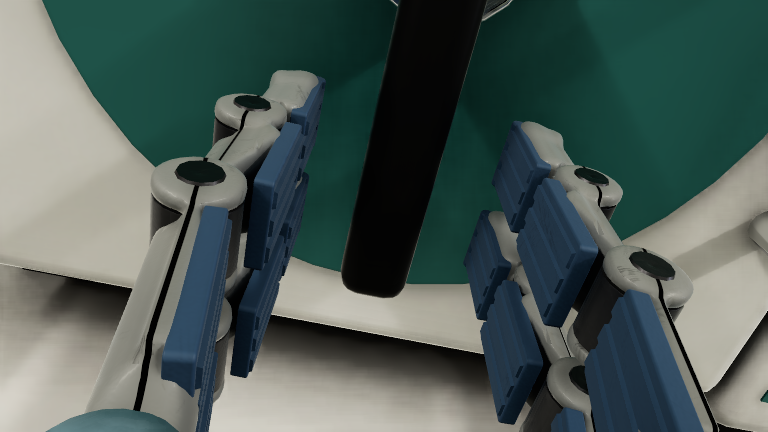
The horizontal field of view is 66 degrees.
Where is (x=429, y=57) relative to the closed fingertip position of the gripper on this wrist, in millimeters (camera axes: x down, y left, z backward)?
(-36, -7, 11)

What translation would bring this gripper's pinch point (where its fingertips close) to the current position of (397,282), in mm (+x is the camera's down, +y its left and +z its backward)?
(20, 0, -22)

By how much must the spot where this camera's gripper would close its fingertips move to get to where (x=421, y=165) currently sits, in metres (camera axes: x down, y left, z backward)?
(-0.012, -0.006, -0.003)

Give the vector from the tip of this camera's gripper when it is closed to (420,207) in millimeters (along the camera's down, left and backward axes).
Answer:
(-1, -6, -10)

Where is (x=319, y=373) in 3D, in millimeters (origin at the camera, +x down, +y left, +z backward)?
(72, 29, -268)

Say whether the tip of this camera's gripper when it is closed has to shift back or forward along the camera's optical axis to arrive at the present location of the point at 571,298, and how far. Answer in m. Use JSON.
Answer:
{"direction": "back", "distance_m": 0.040}

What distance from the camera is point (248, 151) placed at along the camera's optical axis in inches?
4.22

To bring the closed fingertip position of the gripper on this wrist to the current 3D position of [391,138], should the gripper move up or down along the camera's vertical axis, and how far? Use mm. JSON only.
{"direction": "up", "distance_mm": 18}

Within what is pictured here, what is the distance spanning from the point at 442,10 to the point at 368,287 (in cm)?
7.9

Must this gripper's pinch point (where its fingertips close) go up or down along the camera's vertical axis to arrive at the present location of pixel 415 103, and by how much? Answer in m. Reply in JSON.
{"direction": "up", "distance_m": 0.026}

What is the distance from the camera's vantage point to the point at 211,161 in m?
0.098

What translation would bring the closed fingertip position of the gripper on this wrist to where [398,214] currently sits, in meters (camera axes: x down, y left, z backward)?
(0.001, 0.000, -0.010)

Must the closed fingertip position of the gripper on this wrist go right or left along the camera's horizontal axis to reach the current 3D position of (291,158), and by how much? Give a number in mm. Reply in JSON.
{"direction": "left", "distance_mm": 22}

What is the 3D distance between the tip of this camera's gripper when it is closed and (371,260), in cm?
2.3

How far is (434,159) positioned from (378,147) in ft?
0.049

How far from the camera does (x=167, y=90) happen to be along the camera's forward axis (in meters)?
0.192

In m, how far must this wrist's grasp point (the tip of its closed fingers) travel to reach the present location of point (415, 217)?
0.012

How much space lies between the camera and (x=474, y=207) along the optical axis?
0.210m

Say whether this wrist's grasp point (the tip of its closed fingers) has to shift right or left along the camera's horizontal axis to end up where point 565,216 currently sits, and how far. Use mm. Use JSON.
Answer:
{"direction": "right", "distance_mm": 31}
